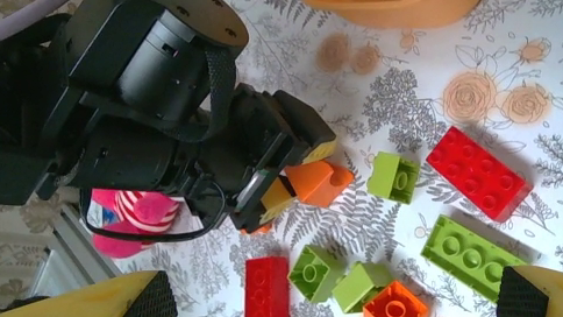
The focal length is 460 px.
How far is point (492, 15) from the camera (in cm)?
34.1
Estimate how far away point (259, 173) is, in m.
0.30
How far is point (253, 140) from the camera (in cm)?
30.0
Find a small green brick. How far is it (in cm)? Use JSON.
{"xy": [469, 256], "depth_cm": 29.4}
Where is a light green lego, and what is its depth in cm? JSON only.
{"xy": [393, 177], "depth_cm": 31.8}
